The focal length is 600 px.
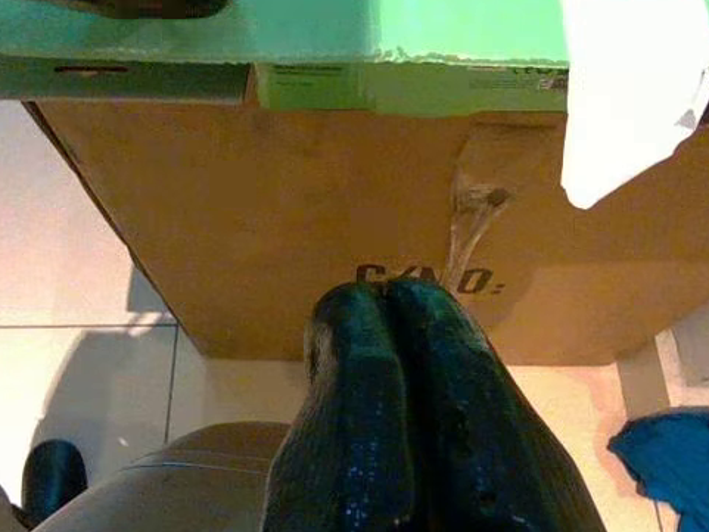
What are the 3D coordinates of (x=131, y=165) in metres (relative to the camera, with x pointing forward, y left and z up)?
(0.368, 0.138, 0.062)

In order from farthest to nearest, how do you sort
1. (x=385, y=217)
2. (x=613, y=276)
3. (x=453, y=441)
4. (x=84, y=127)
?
(x=613, y=276) → (x=385, y=217) → (x=84, y=127) → (x=453, y=441)

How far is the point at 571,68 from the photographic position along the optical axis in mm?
174

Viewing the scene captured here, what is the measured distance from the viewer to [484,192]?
0.39 m

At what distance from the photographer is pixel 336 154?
13.84 inches

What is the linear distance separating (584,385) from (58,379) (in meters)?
0.64

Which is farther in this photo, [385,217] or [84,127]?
[385,217]

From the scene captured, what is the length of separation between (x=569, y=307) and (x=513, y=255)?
13.9cm

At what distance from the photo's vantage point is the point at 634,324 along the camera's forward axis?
0.62 m

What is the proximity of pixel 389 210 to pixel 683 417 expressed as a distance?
1.593 ft

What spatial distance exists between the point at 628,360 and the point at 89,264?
0.69m

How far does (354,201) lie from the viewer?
1.309ft

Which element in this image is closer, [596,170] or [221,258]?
[596,170]

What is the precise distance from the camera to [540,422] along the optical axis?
68mm

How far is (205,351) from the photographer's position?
0.71 m

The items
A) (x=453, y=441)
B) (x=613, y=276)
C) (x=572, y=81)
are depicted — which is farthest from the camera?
(x=613, y=276)

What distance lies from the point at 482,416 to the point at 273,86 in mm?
189

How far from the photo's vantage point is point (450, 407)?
65mm

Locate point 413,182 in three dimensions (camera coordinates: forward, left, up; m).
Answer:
(0.378, -0.037, 0.053)

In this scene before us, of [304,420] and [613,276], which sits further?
[613,276]

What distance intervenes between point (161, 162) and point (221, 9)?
205mm

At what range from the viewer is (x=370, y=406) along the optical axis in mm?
63

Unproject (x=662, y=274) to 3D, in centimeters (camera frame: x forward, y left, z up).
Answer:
(50.0, -25.9, -0.7)
